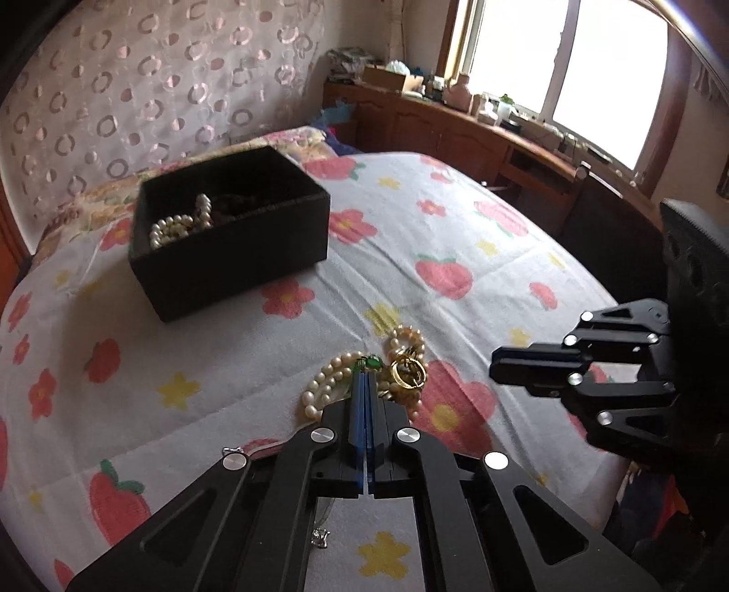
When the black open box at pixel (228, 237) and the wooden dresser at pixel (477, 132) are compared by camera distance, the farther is the wooden dresser.
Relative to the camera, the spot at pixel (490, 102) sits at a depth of 116.8 centimetres.
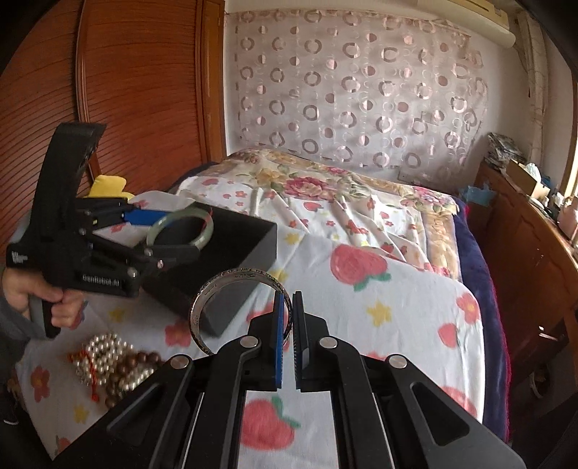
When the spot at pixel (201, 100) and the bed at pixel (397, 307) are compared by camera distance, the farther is the spot at pixel (201, 100).
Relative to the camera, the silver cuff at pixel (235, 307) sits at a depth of 20.9 centimetres.
